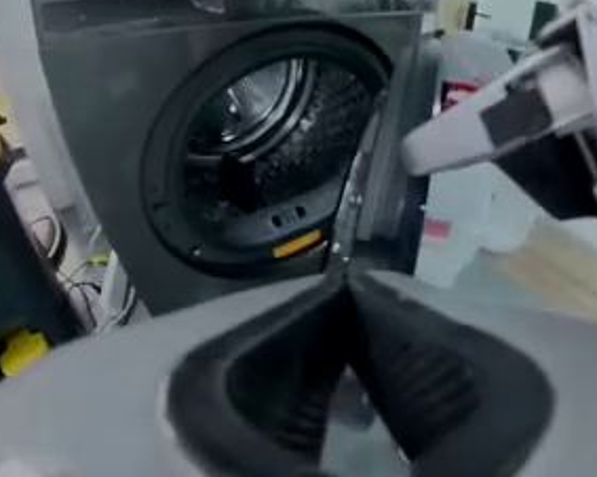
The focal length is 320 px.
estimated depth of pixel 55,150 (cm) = 79.1
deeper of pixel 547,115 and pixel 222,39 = pixel 222,39
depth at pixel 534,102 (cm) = 10.8
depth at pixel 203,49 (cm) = 29.9
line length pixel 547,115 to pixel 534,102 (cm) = 0.8
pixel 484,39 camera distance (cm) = 118.4
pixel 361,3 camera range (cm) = 33.5
